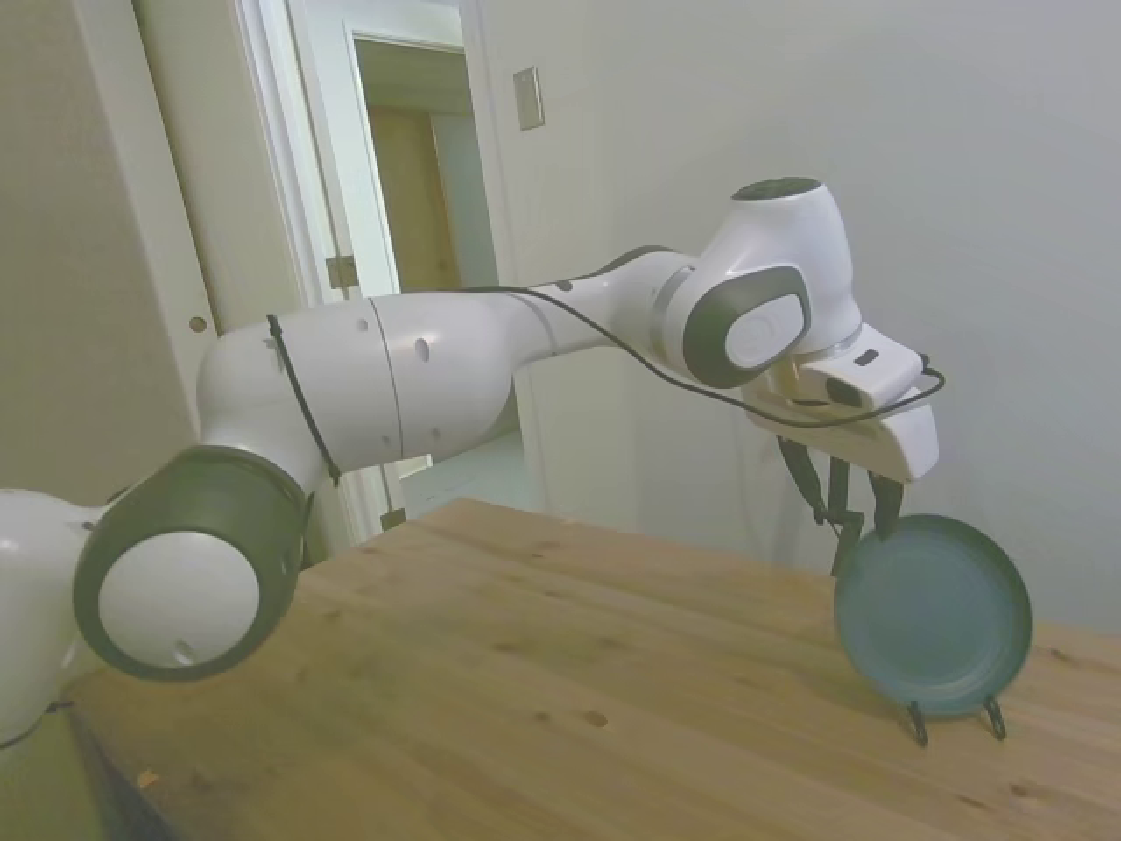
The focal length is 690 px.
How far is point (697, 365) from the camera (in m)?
0.506
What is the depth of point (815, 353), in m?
0.554
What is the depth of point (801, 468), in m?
0.699
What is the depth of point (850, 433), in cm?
59.0
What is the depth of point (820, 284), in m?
0.525
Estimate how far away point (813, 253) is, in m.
0.514
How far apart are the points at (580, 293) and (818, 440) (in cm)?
26.2
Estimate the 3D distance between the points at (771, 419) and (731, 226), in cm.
23.4
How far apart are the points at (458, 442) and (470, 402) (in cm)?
3.6
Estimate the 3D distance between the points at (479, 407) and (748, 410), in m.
0.374
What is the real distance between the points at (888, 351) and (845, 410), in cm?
5.7
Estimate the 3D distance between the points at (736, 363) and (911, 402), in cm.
15.5
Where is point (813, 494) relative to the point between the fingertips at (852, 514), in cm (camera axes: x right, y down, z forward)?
-2.9, -1.6, 2.6
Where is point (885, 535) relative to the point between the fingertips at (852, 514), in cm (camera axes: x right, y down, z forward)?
1.1, 1.3, -4.7
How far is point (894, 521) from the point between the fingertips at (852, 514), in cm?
5.2
